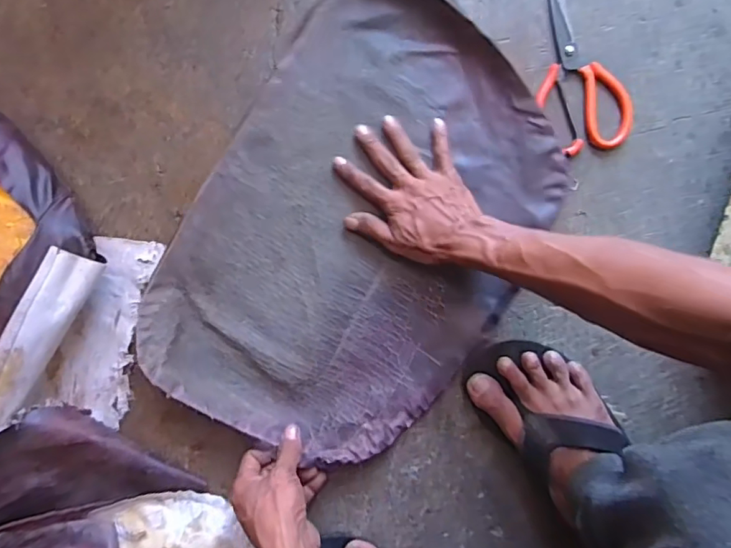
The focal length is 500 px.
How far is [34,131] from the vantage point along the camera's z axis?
554 millimetres

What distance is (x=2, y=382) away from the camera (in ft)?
1.60

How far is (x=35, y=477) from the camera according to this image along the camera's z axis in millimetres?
534

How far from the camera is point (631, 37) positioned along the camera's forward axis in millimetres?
553

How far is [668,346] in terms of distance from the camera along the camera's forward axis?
380 mm

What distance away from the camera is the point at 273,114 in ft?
1.81

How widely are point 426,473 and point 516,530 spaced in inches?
4.50

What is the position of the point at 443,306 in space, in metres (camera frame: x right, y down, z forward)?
(0.086, 0.032, 0.568)

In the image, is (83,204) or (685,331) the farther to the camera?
(83,204)

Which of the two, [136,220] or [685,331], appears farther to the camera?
[136,220]

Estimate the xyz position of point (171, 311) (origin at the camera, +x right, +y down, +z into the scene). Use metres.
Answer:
(-0.216, 0.039, 0.550)

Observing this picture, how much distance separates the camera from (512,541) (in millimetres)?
595

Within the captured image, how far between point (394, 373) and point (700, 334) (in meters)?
0.30

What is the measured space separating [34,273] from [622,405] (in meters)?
0.64

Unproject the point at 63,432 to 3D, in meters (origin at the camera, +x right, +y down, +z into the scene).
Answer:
(-0.318, 0.163, 0.530)

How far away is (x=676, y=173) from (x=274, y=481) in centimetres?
54.6

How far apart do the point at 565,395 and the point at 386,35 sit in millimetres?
442

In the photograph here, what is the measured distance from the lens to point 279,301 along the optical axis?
0.57 metres

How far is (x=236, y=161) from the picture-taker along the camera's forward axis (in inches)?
21.74

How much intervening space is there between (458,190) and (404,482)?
13.02 inches
